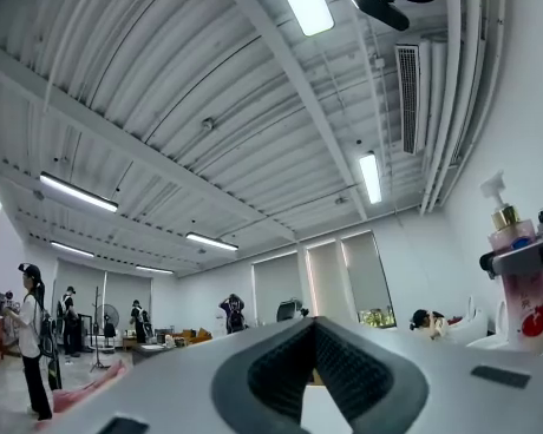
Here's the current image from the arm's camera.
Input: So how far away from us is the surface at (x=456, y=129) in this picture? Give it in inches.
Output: 43.8 in
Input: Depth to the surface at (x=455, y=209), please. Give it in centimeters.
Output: 213.5 cm
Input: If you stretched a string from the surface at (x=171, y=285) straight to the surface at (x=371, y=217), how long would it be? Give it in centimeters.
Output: 683.0 cm
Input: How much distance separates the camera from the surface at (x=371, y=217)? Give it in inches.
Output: 130.0 in
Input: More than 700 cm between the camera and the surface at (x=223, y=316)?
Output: Nope
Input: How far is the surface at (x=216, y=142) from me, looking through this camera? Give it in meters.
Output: 1.921 m
